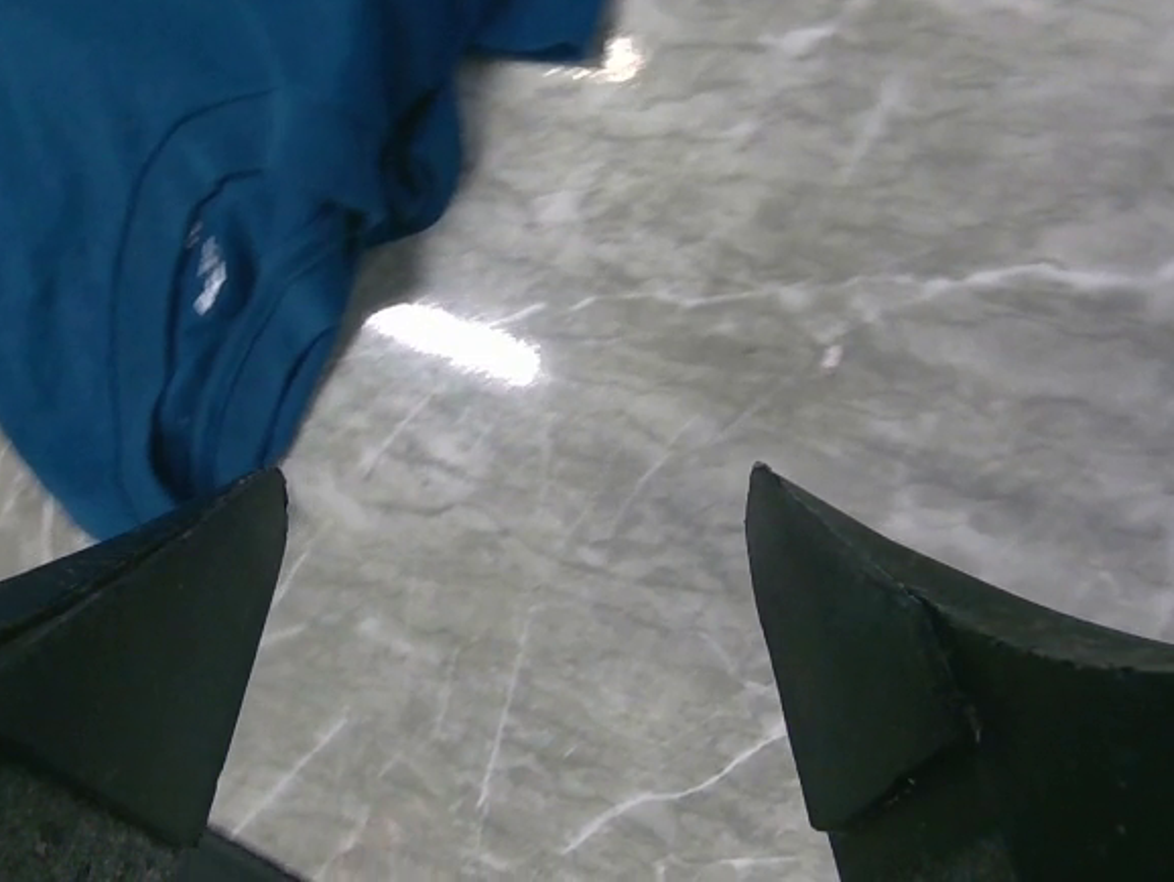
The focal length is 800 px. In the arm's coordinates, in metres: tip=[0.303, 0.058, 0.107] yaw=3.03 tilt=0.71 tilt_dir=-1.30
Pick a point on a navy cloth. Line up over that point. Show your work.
Navy cloth: at (206, 108)
Going straight down, the gripper lands at: (623, 383)
Error right in the image ≈ -0.129 m
Error up in the image ≈ 0.081 m
Image right, in the arm's axes = (cos(yaw), sin(yaw)) = (cos(3.03), sin(3.03)) = (-0.994, 0.111)
Image up, in the arm's axes = (-sin(yaw), cos(yaw)) = (-0.111, -0.994)
Move = error right × image right + error up × image up = -0.129 × (-0.994, 0.111) + 0.081 × (-0.111, -0.994) = (0.119, -0.095) m
Goal = tip + move = (0.303, 0.058) + (0.119, -0.095) = (0.422, -0.037) m
Length of the move = √(0.119² + (-0.095)²) = 0.152 m
Lined up already (within 0.02 m)? 0.152 ≥ 0.02, so no
